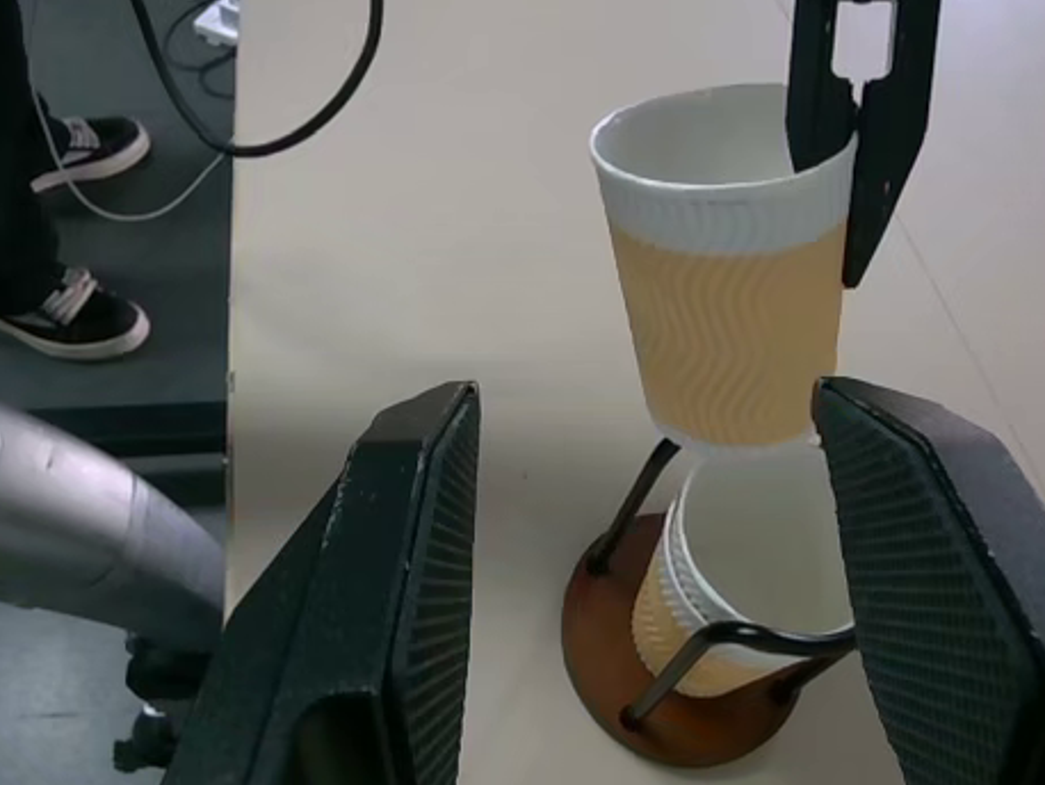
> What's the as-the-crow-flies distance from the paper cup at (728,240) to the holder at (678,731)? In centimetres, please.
22.0 cm
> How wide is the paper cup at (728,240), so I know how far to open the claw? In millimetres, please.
58 mm
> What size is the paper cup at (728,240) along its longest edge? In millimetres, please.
103 mm
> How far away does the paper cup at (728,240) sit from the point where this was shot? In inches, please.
8.6 in
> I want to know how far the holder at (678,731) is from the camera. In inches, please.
13.6 in
